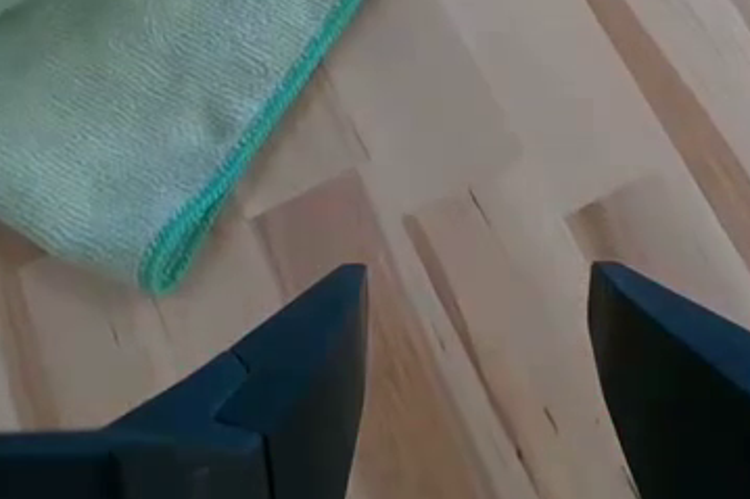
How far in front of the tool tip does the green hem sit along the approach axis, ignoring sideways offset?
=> 3.7 inches.
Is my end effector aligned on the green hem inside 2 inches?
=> No.
